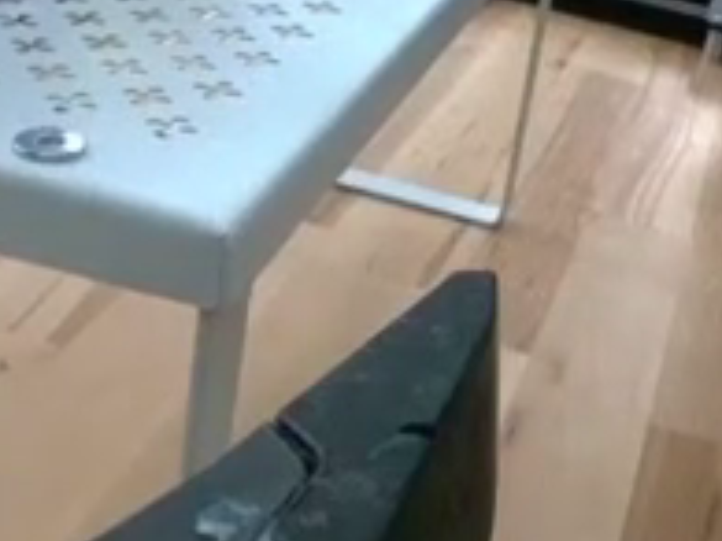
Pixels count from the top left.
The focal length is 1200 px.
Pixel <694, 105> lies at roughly 66 centimeters from the camera.
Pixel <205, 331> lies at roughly 18 centimeters from the camera.
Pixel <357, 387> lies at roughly 8 centimeters from the camera.
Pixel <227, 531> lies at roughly 7 centimeters from the camera.
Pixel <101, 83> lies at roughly 20 centimeters from the camera.
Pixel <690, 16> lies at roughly 76 centimeters from the camera.
